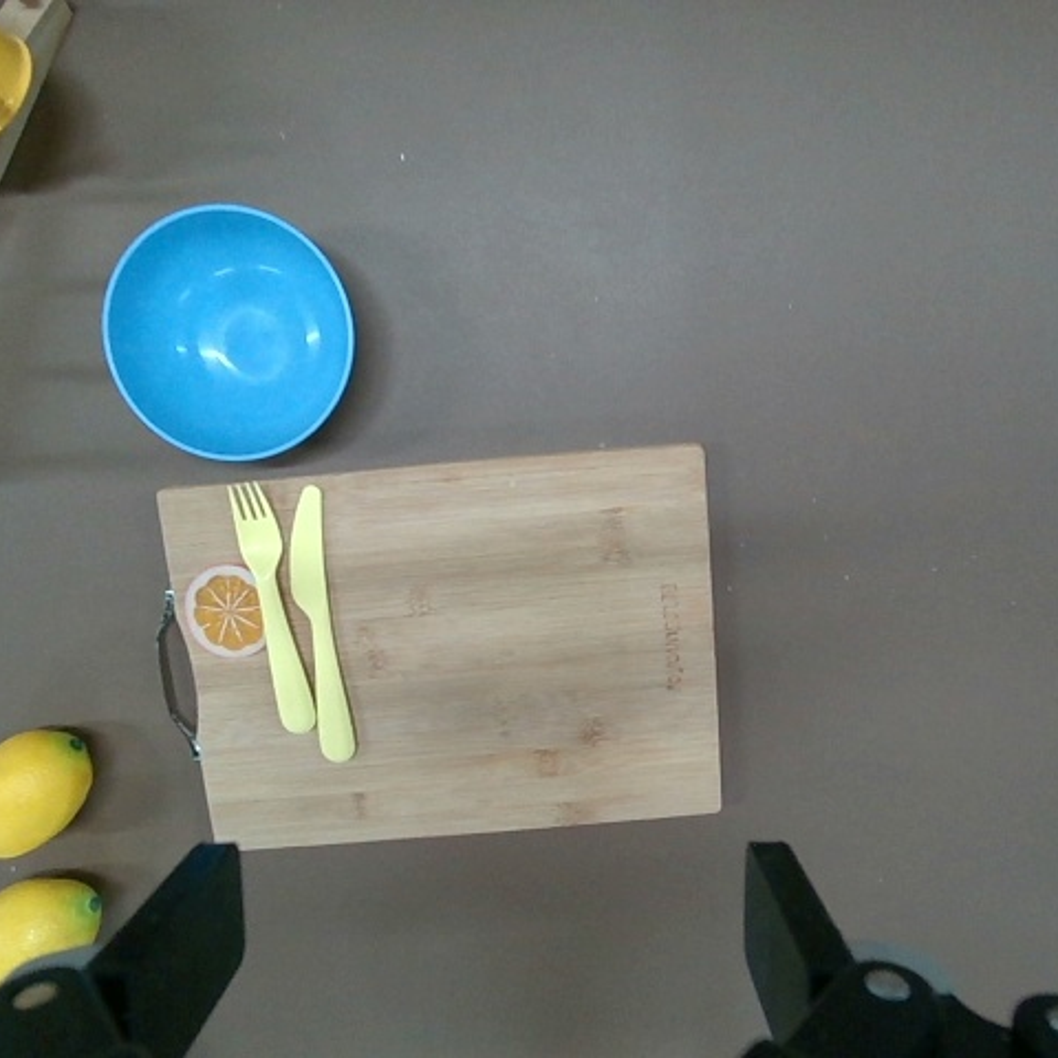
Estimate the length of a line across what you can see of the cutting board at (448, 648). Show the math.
Actual size ≈ 32.3 cm
Endpoints: (192, 668), (711, 628)
Size in the image = √((711 - 192)² + (668 - 628)²) = 521 px
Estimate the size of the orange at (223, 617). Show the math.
Actual size ≈ 5.6 cm
Endpoints: (216, 568), (229, 657)
Size in the image = √((229 - 216)² + (657 - 568)²) = 90 px
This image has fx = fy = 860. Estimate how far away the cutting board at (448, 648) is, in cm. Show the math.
Distance from the camera = focal length · actual size / size in the image = 860 · 32.3 / 521 = 53.3 cm
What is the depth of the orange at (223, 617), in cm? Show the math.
Distance from the camera = focal length · actual size / size in the image = 860 · 5.6 / 90 = 53.5 cm
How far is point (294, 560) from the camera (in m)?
0.515
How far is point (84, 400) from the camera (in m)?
0.515
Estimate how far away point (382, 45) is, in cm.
48.4
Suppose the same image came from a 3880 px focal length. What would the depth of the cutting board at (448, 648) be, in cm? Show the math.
Distance from the camera = focal length · actual size / size in the image = 3880 · 32.3 / 521 = 240.5 cm
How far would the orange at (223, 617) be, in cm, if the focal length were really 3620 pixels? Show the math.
Distance from the camera = focal length · actual size / size in the image = 3620 · 5.6 / 90 = 225.2 cm
